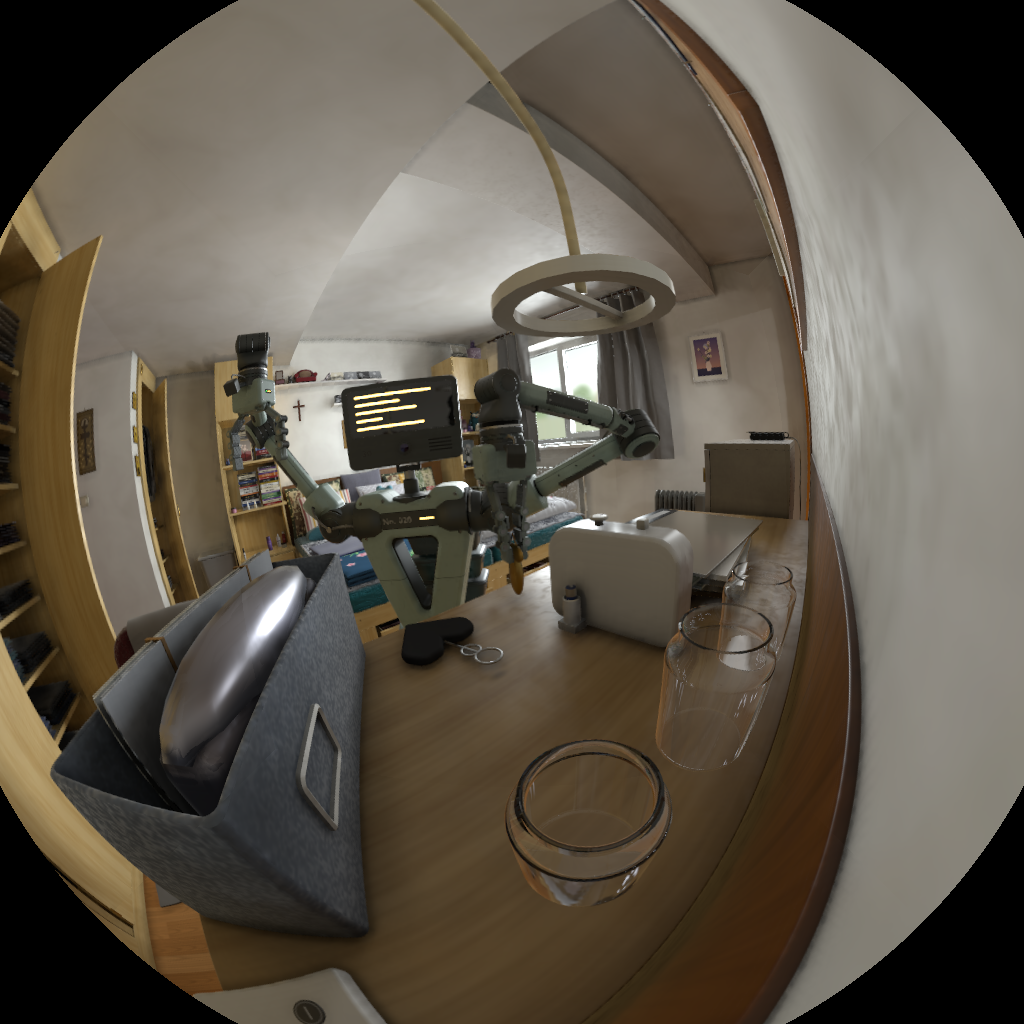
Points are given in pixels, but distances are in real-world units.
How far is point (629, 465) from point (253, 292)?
10.635ft

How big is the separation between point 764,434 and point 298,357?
12.501 ft

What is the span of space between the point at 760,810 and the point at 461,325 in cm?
407.8

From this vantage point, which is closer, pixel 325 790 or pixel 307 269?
pixel 325 790

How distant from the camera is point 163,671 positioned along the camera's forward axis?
11.8 centimetres

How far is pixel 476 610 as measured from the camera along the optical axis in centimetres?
52.7

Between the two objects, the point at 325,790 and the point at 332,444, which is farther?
the point at 332,444

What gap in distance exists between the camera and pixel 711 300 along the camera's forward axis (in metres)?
2.133

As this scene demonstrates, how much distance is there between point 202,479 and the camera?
7.652 feet

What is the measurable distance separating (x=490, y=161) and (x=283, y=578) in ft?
4.954

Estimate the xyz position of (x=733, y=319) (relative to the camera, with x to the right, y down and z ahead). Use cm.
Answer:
(172.5, -149.9, 205.6)

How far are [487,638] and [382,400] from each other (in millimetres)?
537

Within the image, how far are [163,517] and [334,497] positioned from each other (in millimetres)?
2980

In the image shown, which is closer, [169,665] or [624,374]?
[169,665]

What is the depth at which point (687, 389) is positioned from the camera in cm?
251.8

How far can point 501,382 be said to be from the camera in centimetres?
45.6

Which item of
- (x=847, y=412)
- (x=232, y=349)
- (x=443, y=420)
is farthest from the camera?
(x=232, y=349)

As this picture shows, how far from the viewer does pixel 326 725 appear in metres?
0.181

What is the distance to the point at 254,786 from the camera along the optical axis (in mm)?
81

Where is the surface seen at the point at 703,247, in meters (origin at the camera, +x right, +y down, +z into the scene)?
(1.392, -1.923, 1.761)

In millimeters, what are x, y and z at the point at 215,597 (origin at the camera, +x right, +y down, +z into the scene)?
(-240, 69, 206)

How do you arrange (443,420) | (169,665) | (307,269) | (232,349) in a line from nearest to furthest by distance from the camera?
(169,665) < (443,420) < (307,269) < (232,349)

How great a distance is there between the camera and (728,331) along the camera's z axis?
2.119 metres
